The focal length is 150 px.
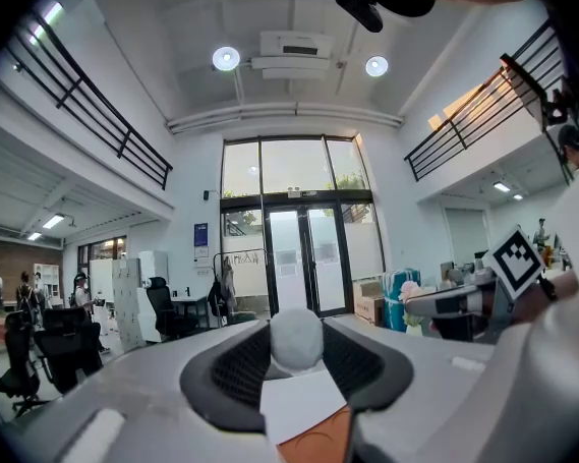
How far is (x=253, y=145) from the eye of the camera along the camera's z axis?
3.378 metres

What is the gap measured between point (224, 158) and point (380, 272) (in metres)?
4.309

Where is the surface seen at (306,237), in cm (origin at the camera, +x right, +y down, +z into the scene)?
(34.0, 11.9, 298.2)

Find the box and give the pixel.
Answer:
(315, 456)

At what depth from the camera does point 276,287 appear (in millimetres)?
2765

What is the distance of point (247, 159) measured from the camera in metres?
3.280

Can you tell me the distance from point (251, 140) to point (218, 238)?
2.452m

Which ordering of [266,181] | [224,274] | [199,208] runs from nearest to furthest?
[224,274] < [199,208] < [266,181]

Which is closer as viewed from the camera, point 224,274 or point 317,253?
point 224,274

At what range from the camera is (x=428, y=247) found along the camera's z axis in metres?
2.822

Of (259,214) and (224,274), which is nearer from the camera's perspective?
(224,274)

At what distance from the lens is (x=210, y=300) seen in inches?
85.78

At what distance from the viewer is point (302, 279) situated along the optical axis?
111.35 inches

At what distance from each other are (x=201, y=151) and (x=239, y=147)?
0.871 m

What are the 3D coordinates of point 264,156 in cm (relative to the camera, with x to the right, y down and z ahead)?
(-57.6, -172.5, 331.0)

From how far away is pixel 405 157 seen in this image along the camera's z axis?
124.44 inches

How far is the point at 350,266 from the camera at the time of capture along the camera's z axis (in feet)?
9.592

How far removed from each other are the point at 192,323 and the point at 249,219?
6.796 ft
